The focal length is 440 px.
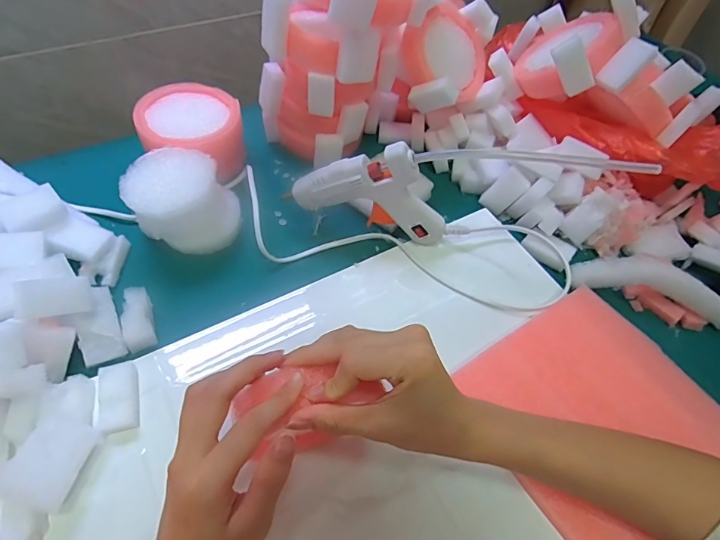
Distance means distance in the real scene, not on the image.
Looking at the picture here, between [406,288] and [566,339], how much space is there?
0.143 m

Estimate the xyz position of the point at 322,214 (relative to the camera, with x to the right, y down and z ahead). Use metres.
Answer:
(-0.039, -0.058, 0.463)

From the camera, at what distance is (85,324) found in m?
0.351

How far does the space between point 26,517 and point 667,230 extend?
1.924 ft

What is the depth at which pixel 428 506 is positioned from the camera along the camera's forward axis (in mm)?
308

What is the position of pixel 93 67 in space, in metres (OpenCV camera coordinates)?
(-0.335, -0.254, 0.558)

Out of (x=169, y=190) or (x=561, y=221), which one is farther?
(x=561, y=221)

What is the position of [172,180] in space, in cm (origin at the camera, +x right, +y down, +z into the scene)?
(-16.3, -7.8, 38.4)

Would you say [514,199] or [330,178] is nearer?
[330,178]

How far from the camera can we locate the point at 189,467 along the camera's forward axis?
8.83 inches

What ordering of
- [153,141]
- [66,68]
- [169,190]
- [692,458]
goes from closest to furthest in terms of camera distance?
[692,458]
[169,190]
[153,141]
[66,68]

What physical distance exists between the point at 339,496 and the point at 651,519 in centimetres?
19.6

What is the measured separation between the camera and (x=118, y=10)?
0.530 meters

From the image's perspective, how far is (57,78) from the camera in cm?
55.1

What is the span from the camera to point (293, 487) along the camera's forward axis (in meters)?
0.307

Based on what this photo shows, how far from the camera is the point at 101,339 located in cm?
35.2

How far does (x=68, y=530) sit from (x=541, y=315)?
1.263 ft

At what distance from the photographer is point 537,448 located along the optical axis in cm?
26.2

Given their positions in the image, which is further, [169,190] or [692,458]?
[169,190]

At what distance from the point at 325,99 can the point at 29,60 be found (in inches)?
15.08

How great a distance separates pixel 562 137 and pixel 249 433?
1.352 ft

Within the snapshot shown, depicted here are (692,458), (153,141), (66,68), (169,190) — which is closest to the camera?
(692,458)

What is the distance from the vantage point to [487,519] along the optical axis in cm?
30.7
